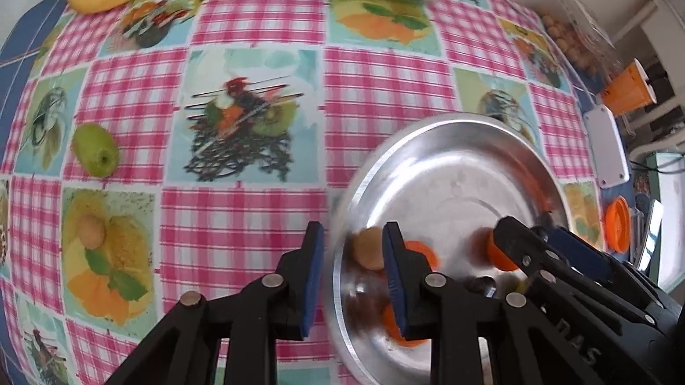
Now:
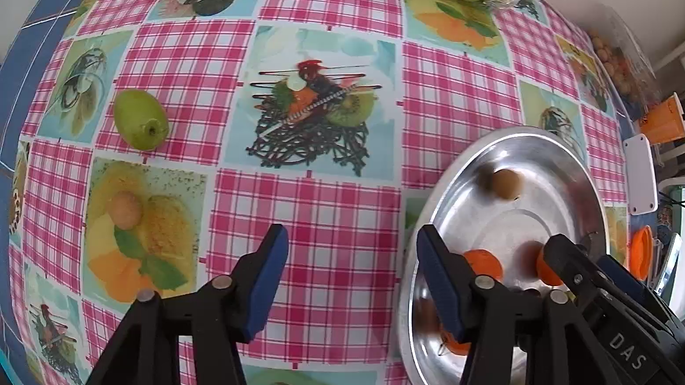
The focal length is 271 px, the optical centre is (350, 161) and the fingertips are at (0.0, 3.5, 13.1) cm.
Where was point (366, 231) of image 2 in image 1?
[295, 232]
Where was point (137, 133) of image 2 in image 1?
[93, 162]
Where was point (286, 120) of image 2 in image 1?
[216, 137]
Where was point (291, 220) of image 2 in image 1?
[226, 227]
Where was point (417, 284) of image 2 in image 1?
[349, 281]
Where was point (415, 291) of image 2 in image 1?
[348, 287]
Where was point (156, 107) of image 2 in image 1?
[107, 137]
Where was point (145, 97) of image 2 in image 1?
[97, 129]
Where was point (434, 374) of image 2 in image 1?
[385, 369]
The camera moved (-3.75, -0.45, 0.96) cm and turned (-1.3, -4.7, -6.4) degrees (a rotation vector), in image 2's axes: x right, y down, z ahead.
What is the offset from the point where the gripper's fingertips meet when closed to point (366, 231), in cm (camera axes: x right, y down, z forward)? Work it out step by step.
In image 1: (295, 232)
Lens distortion: small
Corrected for the turn = (295, 232) rotated by (1.3, 4.7, 6.4) degrees = (311, 219)
Disparity in x = 311 - 366 = -55 px
Pixels from centre = 311 - 350 = -39 px
Depth = (focal length × move right - pixels from centre × move ahead) / disparity = (271 × (-3.75) - (-39) × 0.96) / (-55) = (-1016.25 - (-37.44)) / (-55) = -978.81 / (-55) = 17.8 cm
Right of the camera = (x - centre x) × depth / focal length = (366 - 350) × 17.8 / 271 = 1.1 cm
Down from the camera = (y - centre y) × depth / focal length = (231 - 161) × 17.8 / 271 = 4.6 cm
Offset = (right, down, depth) - fingertips = (1.1, 4.6, 17.8) - (0.0, 3.5, 13.1) = (1.1, 1.1, 4.7) cm
Between the fingers? no
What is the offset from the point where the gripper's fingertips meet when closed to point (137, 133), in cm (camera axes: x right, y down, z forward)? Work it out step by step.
In image 1: (93, 162)
Lens distortion: too large to triangulate
Depth by eye ≈ 13.1 cm
Right of the camera ≈ -13.4 cm
Down from the camera ≈ -1.8 cm
Offset = (right, down, depth) - fingertips = (-13.4, -1.8, 13.1) - (0.0, 3.5, 13.1) = (-13.4, -5.3, 0.0) cm
Between the fingers? no
